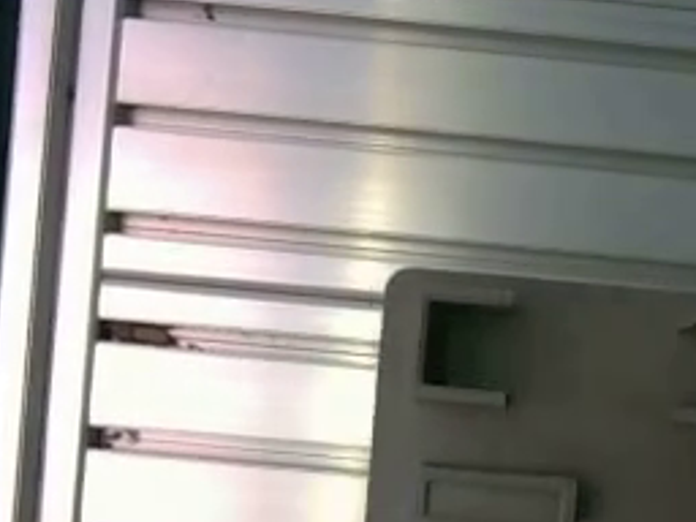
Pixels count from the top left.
Please report the distance between the lens and the spot at pixel (1, 159). Roughly is fine. Answer in a sentence.
It's about 1.30 m away.
I want to know how far the spot at pixel (618, 115) is from the spot at pixel (501, 137). Roughly is fine. Answer in a sentence.
The distance is about 0.04 m.
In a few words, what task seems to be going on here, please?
Possibly placing parts in a fixture
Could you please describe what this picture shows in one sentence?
A grey plate with rectangular recesses and raised edges lies on a shiny, slotted metal surface, with a metal rail running along the left side.
Give me the direct distance from the grey plastic fixture plate at (602, 504) to the slatted aluminium tabletop at (490, 69). Roughly is fine. Tell me briefly.
Roughly 0.16 m in a straight line.
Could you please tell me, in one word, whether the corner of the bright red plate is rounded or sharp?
Rounded, though the plate is grey.
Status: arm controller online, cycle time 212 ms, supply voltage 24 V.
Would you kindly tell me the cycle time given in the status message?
212 ms
